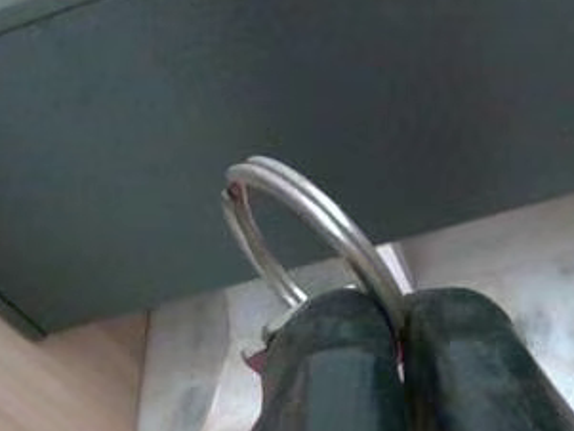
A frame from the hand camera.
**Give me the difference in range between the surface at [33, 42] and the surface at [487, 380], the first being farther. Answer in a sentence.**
Relative to the camera, the surface at [33, 42] is deeper than the surface at [487, 380] by 51.6 cm.

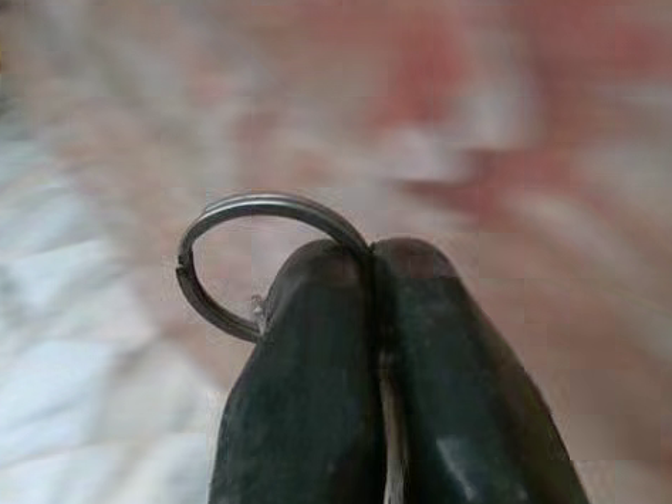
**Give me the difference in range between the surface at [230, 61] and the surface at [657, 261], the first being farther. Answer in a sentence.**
Relative to the camera, the surface at [230, 61] is deeper than the surface at [657, 261] by 11.2 cm.

